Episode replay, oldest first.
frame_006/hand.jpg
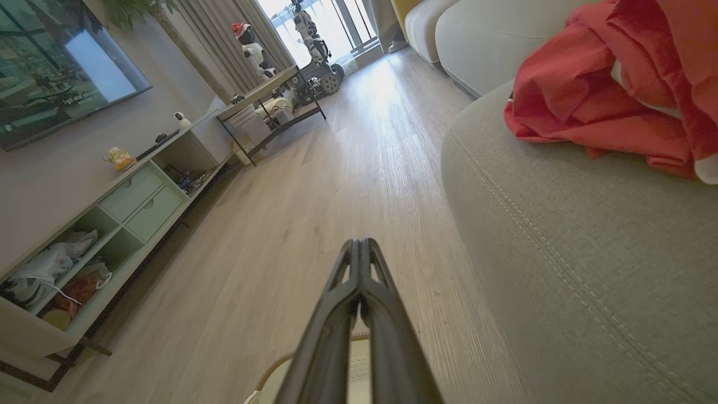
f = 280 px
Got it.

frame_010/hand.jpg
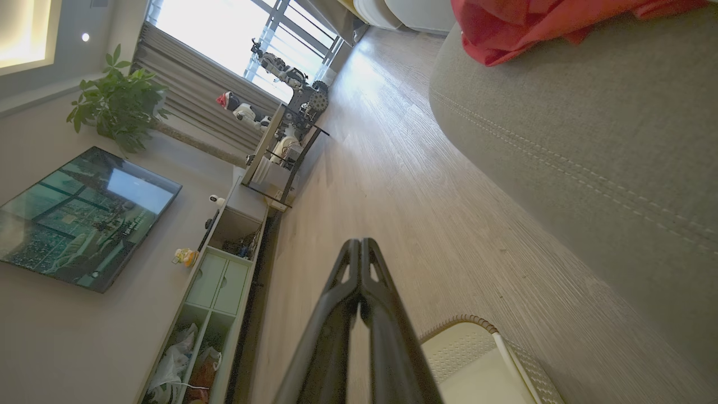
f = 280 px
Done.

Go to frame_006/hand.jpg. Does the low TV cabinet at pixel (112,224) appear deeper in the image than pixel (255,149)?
Nope

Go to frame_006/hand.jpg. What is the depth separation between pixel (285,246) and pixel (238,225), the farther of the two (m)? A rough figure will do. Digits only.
0.4

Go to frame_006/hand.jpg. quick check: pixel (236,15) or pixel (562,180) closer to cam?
pixel (562,180)

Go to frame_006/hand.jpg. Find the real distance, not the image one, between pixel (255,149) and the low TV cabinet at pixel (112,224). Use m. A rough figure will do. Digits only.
1.1

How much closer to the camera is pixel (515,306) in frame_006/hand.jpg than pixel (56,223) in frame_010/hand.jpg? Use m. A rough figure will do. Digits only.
1.5

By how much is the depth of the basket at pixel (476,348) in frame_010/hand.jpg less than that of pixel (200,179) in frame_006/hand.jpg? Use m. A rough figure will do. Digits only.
1.6

